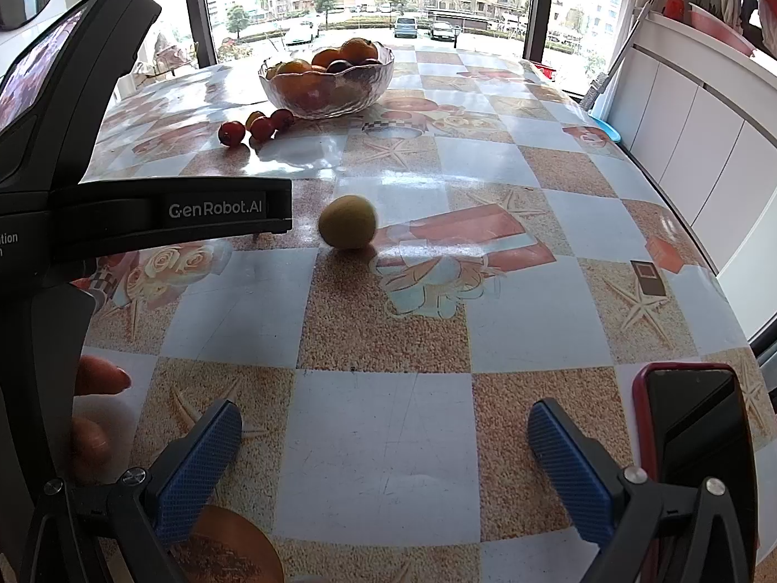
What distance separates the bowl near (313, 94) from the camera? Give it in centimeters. 23.2 centimeters
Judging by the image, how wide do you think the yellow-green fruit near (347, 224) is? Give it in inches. 1.0 inches
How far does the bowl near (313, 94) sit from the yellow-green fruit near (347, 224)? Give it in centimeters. 16.4 centimeters
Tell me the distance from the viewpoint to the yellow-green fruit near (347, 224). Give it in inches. 5.8 inches
